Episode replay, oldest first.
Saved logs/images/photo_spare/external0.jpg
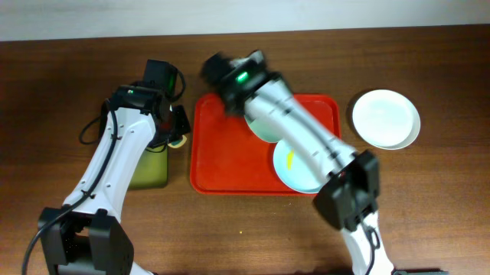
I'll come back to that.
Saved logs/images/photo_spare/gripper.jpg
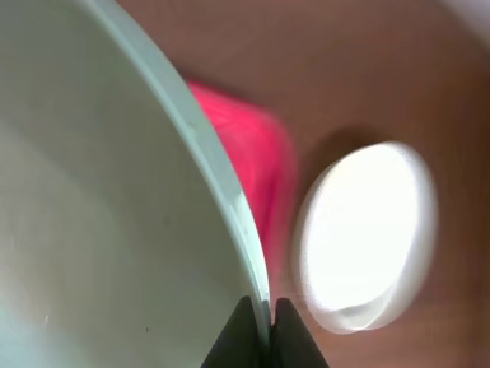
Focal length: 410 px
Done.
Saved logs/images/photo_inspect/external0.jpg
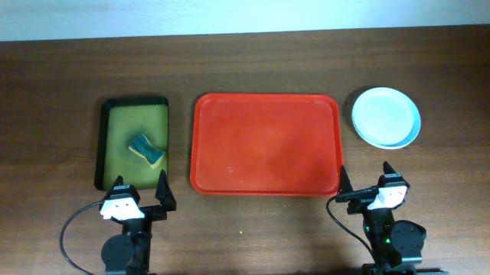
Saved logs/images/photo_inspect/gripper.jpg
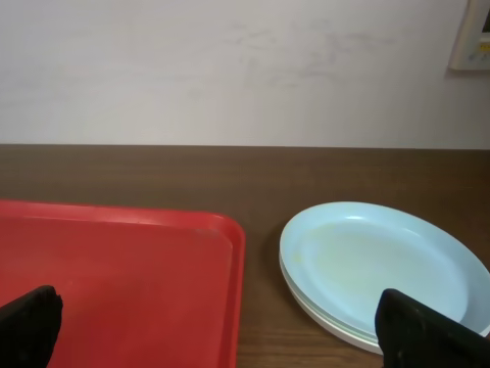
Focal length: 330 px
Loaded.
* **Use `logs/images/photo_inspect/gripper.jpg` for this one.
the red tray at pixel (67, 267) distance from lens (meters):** 0.33
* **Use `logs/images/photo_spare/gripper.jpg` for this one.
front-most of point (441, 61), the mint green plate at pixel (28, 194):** mint green plate at pixel (28, 194)
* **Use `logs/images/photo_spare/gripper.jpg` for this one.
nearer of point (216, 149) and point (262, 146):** point (216, 149)
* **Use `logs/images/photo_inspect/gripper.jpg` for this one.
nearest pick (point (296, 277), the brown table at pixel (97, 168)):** point (296, 277)
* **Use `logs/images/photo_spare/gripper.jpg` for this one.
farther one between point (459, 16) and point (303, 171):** point (459, 16)
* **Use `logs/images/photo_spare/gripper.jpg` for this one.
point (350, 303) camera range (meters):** 0.42
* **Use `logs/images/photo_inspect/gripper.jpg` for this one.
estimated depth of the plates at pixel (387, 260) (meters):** 0.36
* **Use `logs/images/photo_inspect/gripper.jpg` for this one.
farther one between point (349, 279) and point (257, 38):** point (257, 38)
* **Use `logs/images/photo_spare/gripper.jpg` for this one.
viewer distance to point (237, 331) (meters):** 0.08
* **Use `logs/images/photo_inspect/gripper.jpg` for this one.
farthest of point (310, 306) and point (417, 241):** point (417, 241)
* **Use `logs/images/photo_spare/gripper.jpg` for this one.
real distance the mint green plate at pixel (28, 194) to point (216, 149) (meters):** 0.05
